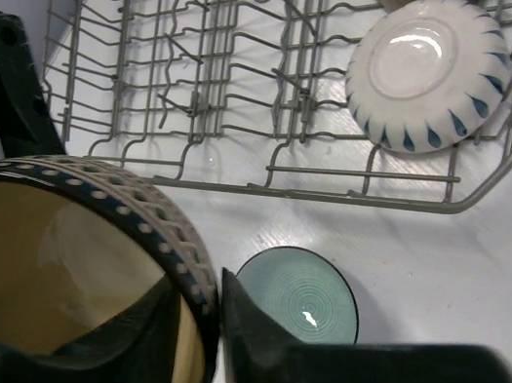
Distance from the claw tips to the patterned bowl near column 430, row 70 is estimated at nine inches.
